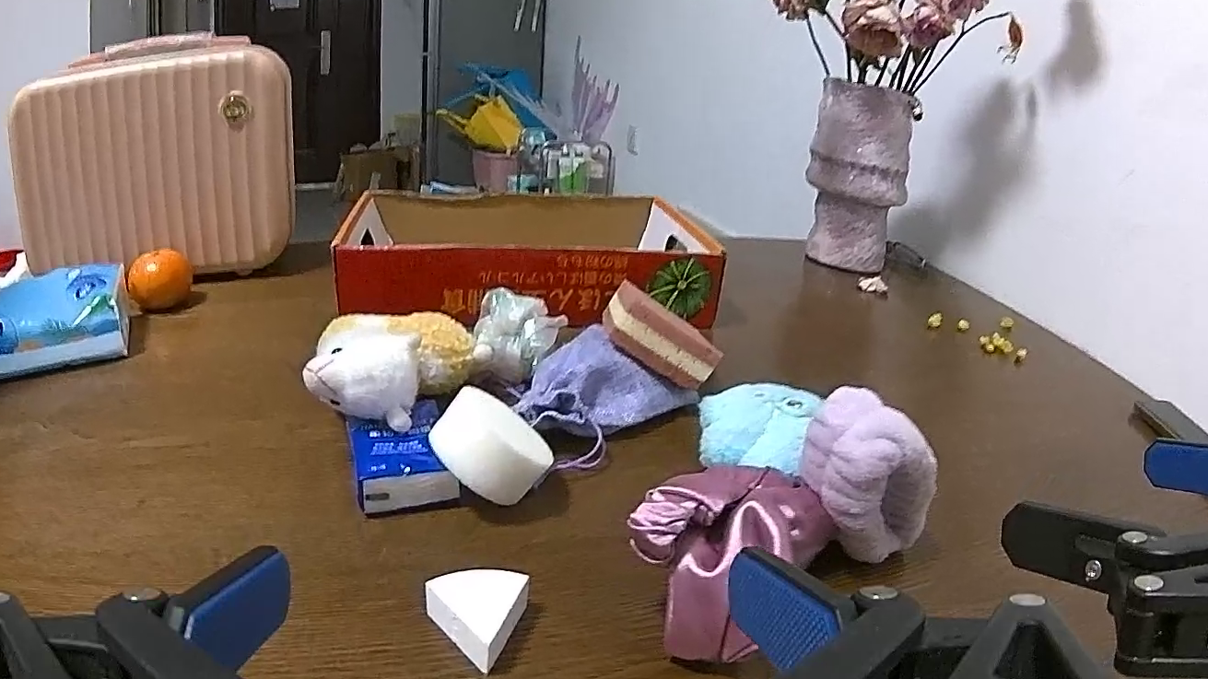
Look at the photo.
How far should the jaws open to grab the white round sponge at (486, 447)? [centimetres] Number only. 5.8
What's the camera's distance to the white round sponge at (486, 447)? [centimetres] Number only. 32.9
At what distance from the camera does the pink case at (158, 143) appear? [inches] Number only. 22.9
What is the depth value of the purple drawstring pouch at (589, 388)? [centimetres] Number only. 42.4
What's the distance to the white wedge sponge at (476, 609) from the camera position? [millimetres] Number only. 266
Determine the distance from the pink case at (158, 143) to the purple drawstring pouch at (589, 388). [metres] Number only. 0.485
